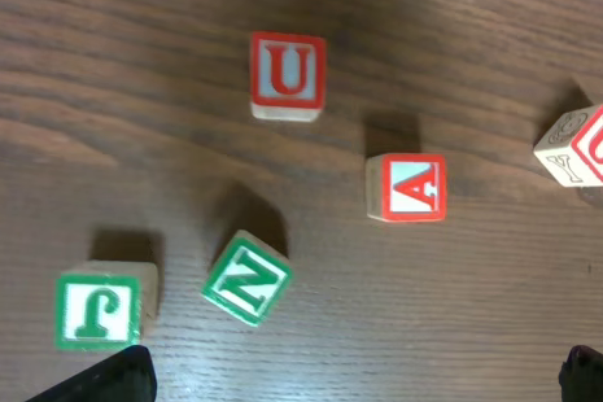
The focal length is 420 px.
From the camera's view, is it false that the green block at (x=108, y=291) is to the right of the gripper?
yes
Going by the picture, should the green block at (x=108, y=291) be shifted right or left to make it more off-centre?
left
